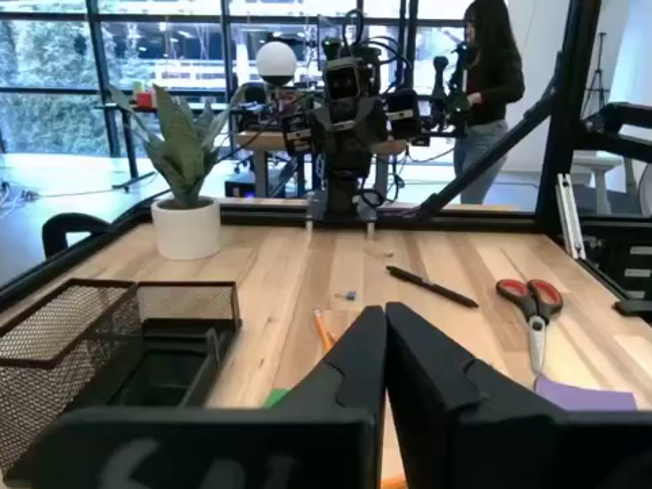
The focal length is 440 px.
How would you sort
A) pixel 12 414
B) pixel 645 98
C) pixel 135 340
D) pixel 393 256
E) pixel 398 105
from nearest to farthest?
pixel 12 414
pixel 135 340
pixel 398 105
pixel 393 256
pixel 645 98

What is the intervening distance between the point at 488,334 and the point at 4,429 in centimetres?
40.7

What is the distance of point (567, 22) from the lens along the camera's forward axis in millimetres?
667

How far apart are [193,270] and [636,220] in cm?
68.5

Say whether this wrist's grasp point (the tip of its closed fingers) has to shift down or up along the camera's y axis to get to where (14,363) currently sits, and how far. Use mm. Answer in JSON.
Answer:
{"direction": "down", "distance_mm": 50}

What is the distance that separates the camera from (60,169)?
4425 millimetres

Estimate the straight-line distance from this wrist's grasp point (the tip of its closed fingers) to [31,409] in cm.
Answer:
28.2

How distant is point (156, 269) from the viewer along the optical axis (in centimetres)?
61.1

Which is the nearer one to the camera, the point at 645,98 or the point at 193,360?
the point at 193,360

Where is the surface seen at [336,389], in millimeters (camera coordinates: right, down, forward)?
(2, 21, 64)

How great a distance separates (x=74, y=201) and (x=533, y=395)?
13.645 feet

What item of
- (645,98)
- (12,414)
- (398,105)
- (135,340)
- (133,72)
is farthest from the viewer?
(133,72)

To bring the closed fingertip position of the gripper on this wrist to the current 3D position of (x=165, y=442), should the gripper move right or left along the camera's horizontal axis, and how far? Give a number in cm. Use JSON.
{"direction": "left", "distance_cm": 2.8}

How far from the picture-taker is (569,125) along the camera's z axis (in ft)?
2.244

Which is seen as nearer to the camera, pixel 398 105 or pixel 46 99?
pixel 398 105

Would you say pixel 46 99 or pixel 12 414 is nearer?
pixel 12 414

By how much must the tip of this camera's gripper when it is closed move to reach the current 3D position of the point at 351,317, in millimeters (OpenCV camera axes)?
(13, 61, 378)

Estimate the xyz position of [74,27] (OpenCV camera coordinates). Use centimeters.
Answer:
(-219.1, -188.9, 393.1)

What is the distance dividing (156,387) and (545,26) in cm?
446.3

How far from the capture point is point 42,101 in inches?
164.80

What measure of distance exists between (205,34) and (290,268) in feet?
12.383

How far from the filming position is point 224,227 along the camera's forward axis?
0.777m

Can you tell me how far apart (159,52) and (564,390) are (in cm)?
427.2

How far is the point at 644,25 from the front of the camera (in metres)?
3.267

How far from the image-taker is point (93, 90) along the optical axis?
4.106 m

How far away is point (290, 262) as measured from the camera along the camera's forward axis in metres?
0.633

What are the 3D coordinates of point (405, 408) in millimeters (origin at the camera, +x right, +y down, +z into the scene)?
(15, 31, 83)
